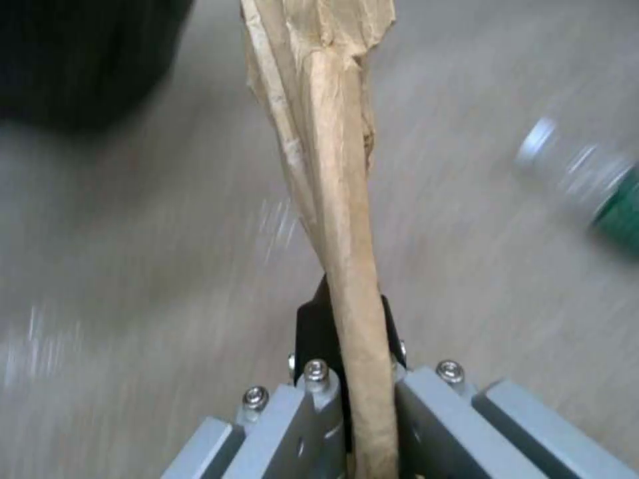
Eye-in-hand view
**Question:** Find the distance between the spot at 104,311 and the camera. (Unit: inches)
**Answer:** About 10 inches.

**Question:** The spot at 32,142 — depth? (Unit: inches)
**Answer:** About 13 inches.

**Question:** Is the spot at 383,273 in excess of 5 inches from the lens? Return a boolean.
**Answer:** True

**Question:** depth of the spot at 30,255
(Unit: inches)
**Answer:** About 11 inches.

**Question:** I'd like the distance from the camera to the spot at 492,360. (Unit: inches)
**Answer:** About 10 inches.

